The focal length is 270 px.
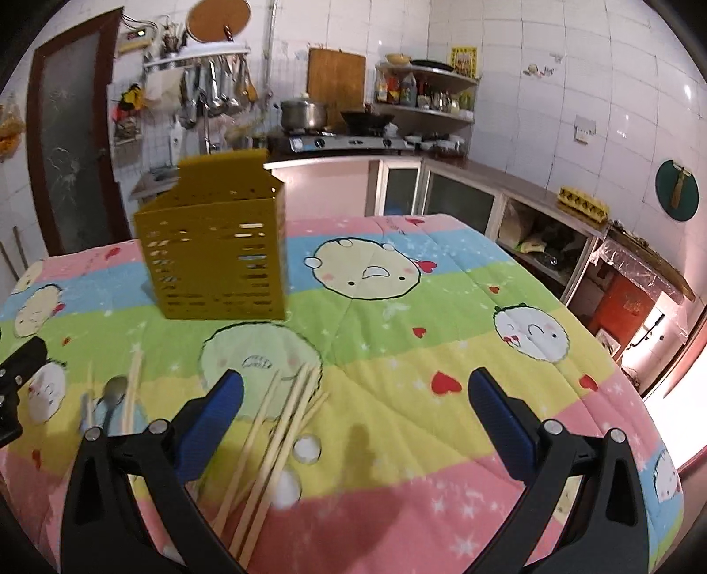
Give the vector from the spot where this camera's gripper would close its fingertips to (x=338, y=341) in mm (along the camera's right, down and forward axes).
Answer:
(-16, 13, 128)

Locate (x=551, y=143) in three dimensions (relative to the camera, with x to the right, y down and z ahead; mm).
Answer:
(1246, -924, 1194)

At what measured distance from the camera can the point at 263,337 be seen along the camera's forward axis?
25.3 centimetres

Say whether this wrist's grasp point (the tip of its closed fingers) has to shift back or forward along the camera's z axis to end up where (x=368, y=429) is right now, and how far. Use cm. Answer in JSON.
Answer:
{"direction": "forward", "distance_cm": 5.6}

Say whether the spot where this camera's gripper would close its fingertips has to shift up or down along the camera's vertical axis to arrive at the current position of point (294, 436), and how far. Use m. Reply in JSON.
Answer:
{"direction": "down", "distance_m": 0.072}

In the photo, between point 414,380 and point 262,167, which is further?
point 262,167

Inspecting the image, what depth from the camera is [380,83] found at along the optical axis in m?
1.551

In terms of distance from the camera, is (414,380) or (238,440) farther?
(414,380)

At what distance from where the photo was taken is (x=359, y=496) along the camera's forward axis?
14.3 cm

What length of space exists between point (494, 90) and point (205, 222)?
2075 millimetres

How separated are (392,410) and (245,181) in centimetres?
26.9

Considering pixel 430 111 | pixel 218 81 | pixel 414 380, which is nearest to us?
pixel 414 380

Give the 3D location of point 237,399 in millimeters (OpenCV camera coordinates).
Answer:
(-49, 46, 101)

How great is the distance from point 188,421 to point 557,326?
356 mm

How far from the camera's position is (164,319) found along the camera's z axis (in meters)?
0.259

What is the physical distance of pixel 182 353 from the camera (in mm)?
224

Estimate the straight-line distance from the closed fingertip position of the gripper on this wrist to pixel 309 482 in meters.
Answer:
0.101

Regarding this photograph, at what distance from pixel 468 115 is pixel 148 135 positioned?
2.053 m

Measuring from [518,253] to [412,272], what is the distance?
1.147 meters

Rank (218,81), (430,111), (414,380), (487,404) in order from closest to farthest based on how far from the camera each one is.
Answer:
(487,404), (414,380), (218,81), (430,111)

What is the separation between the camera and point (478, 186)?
1.228 m

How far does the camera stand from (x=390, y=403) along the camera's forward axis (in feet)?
0.670

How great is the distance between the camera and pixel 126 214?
3.679 ft

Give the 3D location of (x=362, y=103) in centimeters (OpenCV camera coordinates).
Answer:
(5.4, -130.9, 158.9)

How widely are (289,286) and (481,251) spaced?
0.971ft

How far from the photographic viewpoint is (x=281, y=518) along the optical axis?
0.408ft
